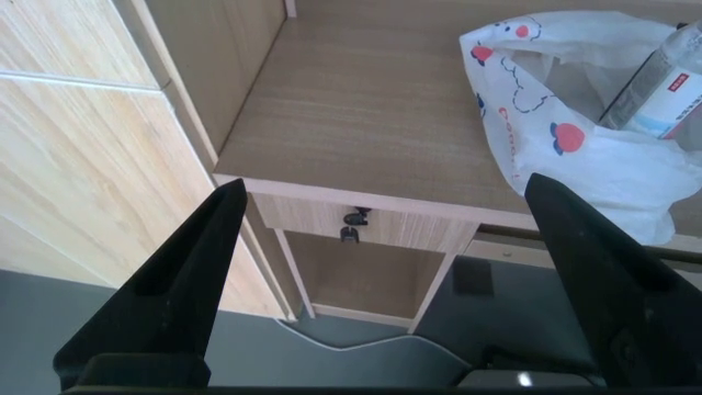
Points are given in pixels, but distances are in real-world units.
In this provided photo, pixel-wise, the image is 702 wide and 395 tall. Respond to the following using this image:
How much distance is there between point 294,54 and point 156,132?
242 millimetres

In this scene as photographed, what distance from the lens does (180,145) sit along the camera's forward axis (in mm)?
383

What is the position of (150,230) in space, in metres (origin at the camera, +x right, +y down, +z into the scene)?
(-0.328, 0.043, 0.590)

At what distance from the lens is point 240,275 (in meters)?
0.700

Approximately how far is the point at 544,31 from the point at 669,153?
0.190m

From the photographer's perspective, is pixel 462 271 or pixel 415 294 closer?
pixel 415 294

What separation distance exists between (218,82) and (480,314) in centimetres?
93.0

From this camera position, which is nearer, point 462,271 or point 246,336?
point 246,336

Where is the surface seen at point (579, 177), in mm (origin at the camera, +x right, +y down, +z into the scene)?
(205, -25, 322)

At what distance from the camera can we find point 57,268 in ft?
3.068

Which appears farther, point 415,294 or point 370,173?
point 415,294

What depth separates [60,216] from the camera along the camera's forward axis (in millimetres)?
603

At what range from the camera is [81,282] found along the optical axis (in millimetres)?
1091

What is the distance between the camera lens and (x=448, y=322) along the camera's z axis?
1.018 meters

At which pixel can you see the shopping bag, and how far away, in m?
(581, 132), 0.302 m

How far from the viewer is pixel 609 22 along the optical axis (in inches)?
16.44

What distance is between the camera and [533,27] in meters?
0.411

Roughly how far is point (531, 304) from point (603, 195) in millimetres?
832
